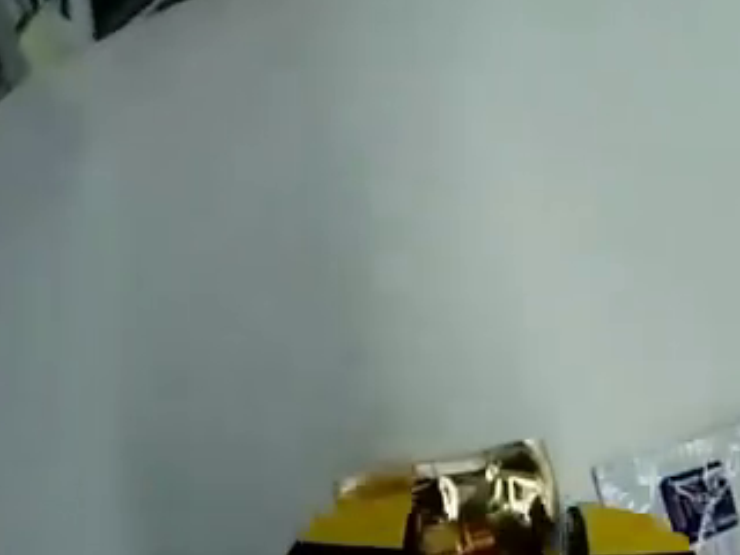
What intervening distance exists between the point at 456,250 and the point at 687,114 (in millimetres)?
130

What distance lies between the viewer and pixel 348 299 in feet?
0.54

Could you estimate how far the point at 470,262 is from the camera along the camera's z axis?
164 millimetres

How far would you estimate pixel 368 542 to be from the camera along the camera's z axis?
79 mm

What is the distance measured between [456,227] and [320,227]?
0.05 metres

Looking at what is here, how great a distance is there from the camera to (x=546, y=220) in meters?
0.17

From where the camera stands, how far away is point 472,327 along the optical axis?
6.01 inches

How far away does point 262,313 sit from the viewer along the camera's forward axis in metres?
0.17

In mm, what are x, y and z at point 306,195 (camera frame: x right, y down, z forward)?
(-26, -32, 191)

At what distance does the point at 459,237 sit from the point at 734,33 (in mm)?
224

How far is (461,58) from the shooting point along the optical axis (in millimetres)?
215

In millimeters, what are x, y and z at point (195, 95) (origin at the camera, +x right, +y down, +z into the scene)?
(-98, -95, 240)

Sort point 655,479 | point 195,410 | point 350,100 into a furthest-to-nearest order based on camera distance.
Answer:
point 350,100 → point 195,410 → point 655,479

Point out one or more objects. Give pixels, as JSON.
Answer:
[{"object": "clear sachet", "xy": [694, 500]}]

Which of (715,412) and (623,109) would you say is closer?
(715,412)

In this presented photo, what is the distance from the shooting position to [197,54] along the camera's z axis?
10.31 inches

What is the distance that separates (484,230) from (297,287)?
6.9 cm

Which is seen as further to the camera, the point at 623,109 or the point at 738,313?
the point at 623,109
